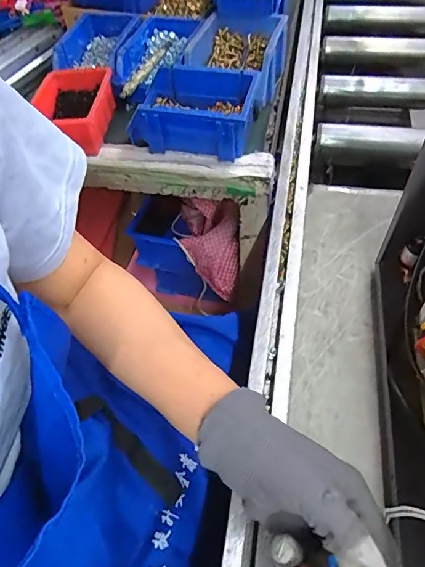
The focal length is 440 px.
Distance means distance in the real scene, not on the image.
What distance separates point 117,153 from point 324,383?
1.350 feet

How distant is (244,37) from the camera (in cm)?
69.6

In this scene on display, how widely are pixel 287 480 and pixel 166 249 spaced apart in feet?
1.720

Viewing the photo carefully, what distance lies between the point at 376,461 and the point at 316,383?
0.084m

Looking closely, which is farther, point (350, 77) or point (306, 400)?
point (350, 77)

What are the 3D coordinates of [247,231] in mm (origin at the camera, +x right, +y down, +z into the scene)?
(49, -74, 624)

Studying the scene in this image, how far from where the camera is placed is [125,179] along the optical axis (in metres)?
0.594

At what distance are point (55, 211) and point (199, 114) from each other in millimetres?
280

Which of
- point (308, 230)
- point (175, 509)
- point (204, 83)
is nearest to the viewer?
point (175, 509)

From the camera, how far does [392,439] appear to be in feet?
1.220

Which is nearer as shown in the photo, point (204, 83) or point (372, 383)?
point (372, 383)

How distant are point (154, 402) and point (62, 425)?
105 millimetres

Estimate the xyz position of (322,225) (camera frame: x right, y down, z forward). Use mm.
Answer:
(135, -71, 544)

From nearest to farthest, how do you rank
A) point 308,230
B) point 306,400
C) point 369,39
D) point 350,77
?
point 306,400, point 308,230, point 350,77, point 369,39

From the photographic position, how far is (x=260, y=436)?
0.286 meters

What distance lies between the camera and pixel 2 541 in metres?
0.246

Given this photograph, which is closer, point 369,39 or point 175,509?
point 175,509

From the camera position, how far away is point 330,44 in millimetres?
869

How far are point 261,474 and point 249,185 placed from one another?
1.237 feet

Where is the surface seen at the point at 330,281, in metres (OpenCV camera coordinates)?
(0.130, -0.002, 0.486)

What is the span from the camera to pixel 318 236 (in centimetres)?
52.9

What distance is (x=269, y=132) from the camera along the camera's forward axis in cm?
62.1

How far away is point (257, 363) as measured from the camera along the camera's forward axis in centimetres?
43.1
